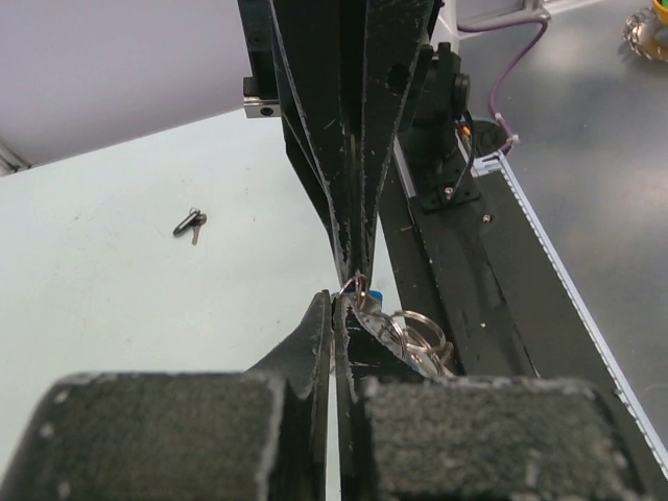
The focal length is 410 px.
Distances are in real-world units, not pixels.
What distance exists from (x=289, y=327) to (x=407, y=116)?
309 millimetres

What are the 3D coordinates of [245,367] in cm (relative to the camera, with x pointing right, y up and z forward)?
(-9.6, -12.0, 42.7)

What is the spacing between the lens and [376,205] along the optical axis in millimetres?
150

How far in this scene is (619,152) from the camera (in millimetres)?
483

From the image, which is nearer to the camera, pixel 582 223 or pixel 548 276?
pixel 548 276

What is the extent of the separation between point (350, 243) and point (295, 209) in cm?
40.0

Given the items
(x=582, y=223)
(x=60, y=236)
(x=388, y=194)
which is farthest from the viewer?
(x=60, y=236)

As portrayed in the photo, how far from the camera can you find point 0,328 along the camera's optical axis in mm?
536

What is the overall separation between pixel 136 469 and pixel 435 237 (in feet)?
1.508

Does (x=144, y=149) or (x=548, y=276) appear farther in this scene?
(x=144, y=149)

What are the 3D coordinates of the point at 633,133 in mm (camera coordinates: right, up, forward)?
(363, 148, 496)

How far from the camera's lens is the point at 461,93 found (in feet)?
1.394

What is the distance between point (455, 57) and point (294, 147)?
0.301 metres

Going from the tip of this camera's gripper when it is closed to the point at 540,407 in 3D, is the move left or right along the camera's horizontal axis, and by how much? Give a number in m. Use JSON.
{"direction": "right", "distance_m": 0.018}

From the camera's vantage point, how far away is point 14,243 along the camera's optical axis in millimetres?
635

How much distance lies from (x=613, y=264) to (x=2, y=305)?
760 millimetres

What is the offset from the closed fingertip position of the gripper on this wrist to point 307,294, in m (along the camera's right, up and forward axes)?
(-0.033, -0.029, 0.315)

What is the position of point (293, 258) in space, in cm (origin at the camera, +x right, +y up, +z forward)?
(-5.3, -0.6, 49.9)

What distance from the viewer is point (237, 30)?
26.94 inches

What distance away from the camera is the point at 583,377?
352 millimetres

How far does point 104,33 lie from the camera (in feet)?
2.185

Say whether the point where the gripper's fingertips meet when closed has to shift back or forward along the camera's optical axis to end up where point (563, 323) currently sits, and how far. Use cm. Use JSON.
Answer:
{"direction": "forward", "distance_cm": 23.3}

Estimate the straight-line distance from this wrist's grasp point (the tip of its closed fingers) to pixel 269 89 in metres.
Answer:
0.100

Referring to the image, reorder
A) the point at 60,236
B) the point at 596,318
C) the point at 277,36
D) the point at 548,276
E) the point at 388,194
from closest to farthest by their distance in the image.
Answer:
the point at 277,36, the point at 596,318, the point at 548,276, the point at 388,194, the point at 60,236

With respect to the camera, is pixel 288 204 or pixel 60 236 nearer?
pixel 288 204

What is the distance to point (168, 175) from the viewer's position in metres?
0.650

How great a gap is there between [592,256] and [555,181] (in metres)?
0.109
